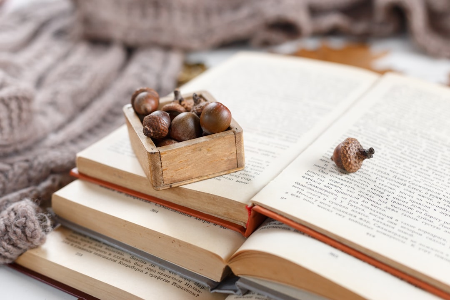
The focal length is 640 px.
Prompt: Hey, how wide's the wooden box, in centimetres? A rough figure will do. Format: JSON
Response: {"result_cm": 5}

Prompt: Estimate the acorn at (351,154)'s real width, not how big it looks in the image. [centimetres] A rough figure will do. Format: JSON
Response: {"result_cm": 2}

Prompt: Now determine: the dried leaf at (345,55) or the wooden box, which is farther from the camera? Format: JSON
Response: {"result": "dried leaf"}

